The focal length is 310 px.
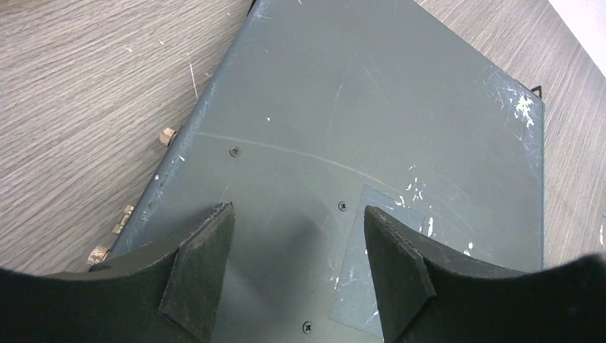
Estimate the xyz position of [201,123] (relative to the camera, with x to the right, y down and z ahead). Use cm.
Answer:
(-5.2, -2.6, 15.9)

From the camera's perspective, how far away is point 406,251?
3.47 inches

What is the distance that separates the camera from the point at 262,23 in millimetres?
191

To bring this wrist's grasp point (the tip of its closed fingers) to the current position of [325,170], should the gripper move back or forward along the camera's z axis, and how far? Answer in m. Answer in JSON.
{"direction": "forward", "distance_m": 0.033}

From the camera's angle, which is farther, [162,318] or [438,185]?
[438,185]

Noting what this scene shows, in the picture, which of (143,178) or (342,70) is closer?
(143,178)

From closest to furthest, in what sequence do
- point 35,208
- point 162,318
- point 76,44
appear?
point 162,318 < point 35,208 < point 76,44

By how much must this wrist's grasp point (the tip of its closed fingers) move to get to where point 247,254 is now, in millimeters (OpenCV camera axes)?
(-25, 22, 3)

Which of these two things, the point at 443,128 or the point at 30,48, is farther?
the point at 443,128

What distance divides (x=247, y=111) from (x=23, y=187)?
0.121 metres

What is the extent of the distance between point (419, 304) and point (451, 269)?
0.016 meters

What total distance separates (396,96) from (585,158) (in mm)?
353

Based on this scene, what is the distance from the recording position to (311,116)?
189mm

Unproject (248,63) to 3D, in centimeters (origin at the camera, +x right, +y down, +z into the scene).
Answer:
(-3.2, -6.4, 17.9)

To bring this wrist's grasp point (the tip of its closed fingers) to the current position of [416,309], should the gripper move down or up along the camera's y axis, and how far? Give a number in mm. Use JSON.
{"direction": "down", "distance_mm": 18}

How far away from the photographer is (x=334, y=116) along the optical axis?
19.6cm

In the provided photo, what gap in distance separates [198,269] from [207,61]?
0.540 ft

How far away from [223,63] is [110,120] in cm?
7.6

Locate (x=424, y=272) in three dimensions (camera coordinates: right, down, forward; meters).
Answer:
(0.030, 0.025, 0.076)

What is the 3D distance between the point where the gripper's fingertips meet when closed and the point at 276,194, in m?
0.021

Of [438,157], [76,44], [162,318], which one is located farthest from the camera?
[438,157]

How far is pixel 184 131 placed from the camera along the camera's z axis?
15.5cm

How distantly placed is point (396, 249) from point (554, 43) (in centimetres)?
54.7

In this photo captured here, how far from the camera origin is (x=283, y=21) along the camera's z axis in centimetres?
19.8

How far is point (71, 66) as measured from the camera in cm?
18.0

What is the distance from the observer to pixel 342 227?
0.178m

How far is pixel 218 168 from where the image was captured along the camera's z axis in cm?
15.7
